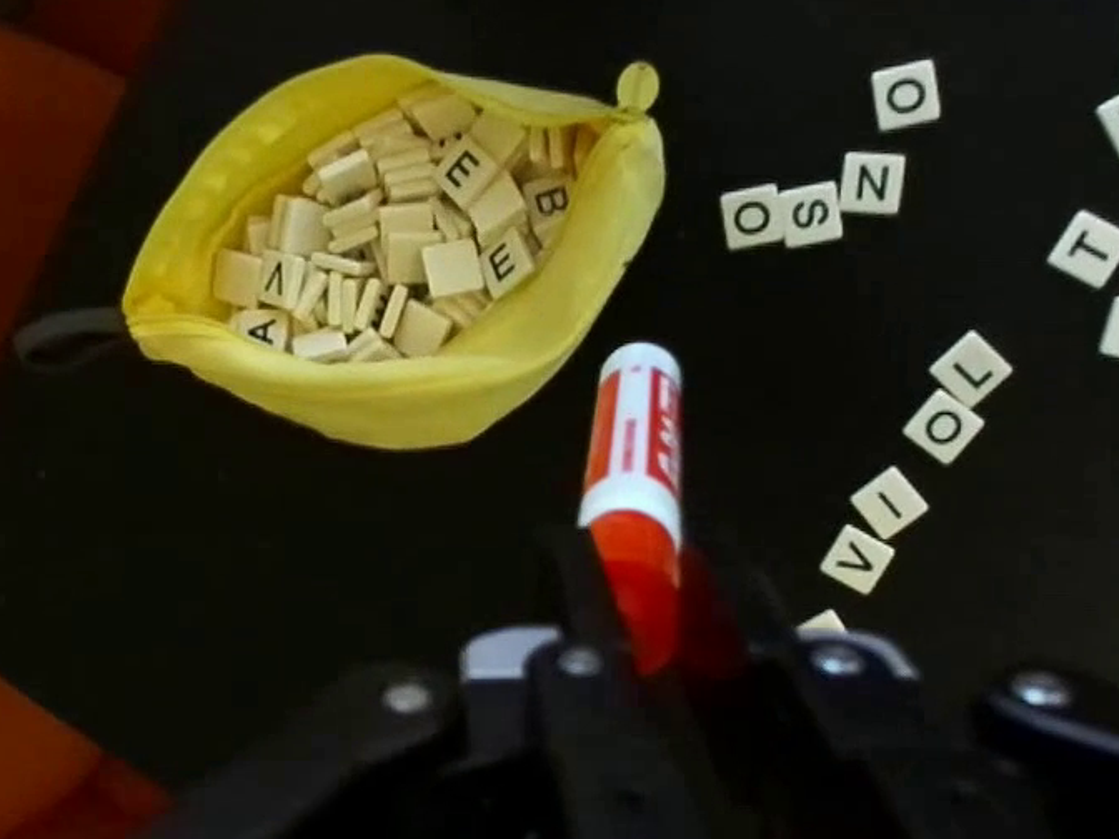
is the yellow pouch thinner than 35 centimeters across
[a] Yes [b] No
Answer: [a] Yes
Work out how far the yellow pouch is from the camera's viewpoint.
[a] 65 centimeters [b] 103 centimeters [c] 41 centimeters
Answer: [c] 41 centimeters
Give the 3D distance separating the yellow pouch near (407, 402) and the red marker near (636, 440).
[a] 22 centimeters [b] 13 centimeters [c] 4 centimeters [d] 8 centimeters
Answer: [a] 22 centimeters
